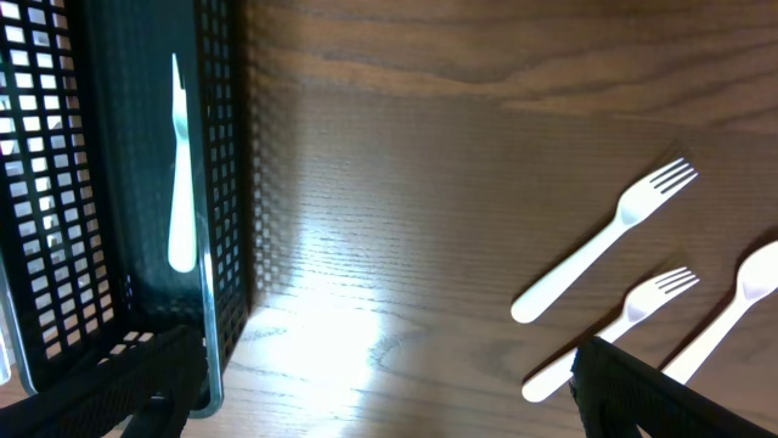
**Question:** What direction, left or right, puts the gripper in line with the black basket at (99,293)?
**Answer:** Left.

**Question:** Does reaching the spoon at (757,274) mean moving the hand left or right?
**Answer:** Right.

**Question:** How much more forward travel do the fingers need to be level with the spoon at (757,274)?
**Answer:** Approximately 6.9 in.

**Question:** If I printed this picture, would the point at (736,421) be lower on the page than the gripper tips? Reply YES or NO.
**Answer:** YES.

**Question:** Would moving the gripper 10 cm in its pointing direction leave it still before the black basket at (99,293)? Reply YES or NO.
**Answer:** YES.

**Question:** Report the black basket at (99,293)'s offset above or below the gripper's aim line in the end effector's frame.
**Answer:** 4.0 in down.

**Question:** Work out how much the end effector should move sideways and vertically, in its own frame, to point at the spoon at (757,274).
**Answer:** 10.8 in right, 3.4 in down.

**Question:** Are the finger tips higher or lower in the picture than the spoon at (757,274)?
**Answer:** Lower.

